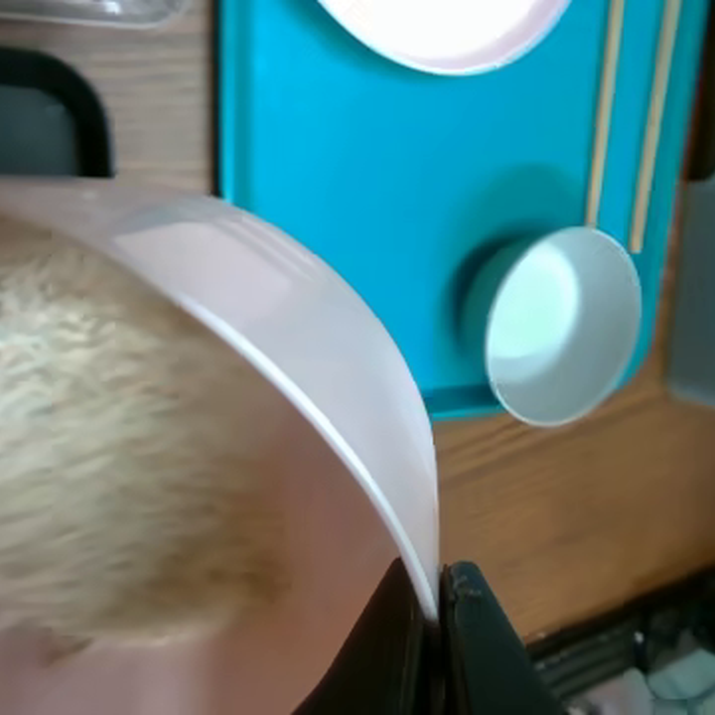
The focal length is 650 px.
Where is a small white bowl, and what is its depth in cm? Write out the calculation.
Location: (555, 310)
Edge pixels: (484, 359), (637, 288)
Apparent size = sqrt((637 - 484)**2 + (359 - 288)**2) = 169 px
Physical size ~ 10.8 cm
Depth = focal length * physical size / apparent size = 650 * 10.8 / 169 = 41.5 cm
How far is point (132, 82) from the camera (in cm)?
27.9
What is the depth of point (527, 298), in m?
0.414
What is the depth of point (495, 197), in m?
0.388
